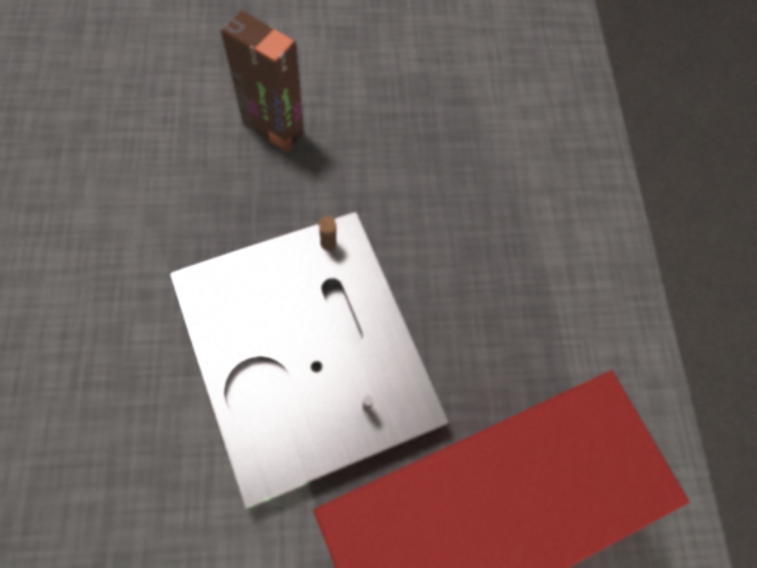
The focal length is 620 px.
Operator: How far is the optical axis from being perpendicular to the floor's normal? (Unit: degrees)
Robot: 68
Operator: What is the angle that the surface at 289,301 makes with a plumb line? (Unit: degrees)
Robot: 90
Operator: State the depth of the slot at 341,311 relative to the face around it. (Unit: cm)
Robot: 1.2
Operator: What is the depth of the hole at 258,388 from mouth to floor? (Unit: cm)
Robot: 0.8
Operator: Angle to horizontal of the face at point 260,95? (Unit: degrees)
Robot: 90
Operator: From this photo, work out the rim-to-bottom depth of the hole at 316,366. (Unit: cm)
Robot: 1.1
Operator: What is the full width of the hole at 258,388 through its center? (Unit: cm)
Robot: 3.2
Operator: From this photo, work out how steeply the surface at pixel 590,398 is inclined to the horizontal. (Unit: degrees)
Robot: 0
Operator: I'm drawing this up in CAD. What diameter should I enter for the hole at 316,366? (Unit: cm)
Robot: 0.6
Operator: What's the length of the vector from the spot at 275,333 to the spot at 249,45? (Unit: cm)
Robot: 13.4
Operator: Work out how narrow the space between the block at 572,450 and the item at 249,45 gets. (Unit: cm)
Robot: 18.4
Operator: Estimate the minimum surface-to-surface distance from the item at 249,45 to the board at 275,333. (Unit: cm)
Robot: 5.4
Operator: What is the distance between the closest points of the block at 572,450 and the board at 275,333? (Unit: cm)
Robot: 1.2
